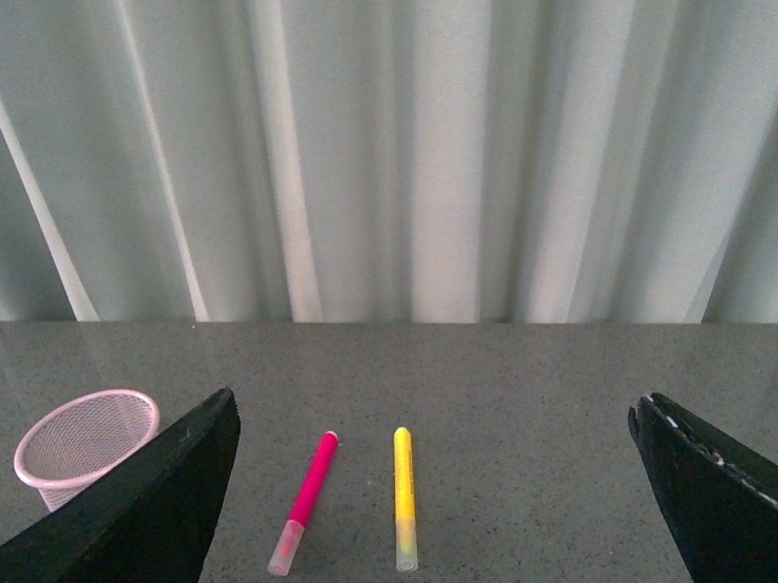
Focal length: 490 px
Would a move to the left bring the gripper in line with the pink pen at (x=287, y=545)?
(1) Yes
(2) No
1

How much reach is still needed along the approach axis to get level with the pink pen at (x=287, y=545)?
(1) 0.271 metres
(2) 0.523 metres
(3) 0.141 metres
3

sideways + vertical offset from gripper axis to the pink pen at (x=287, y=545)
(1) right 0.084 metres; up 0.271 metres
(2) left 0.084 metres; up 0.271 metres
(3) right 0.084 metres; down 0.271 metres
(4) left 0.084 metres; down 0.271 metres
4

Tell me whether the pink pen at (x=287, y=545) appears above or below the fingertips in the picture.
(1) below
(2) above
1

